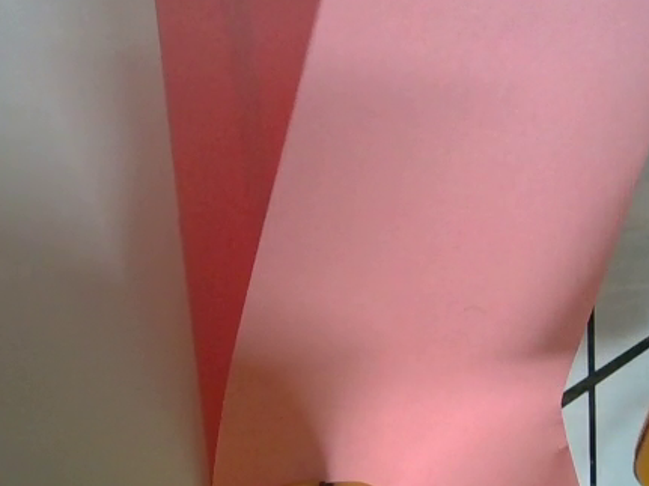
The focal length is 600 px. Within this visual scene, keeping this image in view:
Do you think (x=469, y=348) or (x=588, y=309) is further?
(x=588, y=309)

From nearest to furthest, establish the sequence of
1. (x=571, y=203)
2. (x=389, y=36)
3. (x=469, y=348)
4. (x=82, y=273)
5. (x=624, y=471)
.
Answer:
(x=82, y=273) → (x=389, y=36) → (x=469, y=348) → (x=571, y=203) → (x=624, y=471)

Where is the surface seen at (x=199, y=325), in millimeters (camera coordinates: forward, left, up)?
(69, 15, -10)

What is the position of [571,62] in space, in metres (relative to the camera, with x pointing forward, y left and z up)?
(0.118, -0.047, 0.034)

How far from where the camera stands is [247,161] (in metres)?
0.071

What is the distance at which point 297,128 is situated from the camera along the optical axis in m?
0.075

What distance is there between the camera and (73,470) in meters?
0.060

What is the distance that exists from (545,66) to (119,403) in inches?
3.66

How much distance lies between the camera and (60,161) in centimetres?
5.9

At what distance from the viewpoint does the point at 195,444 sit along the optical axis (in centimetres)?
7.0

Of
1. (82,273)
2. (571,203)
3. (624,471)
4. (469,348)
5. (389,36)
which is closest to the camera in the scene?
(82,273)

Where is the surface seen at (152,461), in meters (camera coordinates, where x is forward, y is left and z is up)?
(0.066, 0.020, -0.025)

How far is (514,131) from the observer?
10.7 centimetres

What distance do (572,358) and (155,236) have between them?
10.4cm

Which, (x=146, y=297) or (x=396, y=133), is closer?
(x=146, y=297)

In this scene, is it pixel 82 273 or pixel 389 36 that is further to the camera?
pixel 389 36

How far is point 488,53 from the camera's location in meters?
0.099

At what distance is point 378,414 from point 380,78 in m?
0.050

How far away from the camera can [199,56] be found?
6.7 centimetres

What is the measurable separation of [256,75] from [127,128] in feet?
0.055

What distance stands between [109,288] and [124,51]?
0.97 inches

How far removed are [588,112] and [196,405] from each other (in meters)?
0.099

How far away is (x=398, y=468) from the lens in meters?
0.098
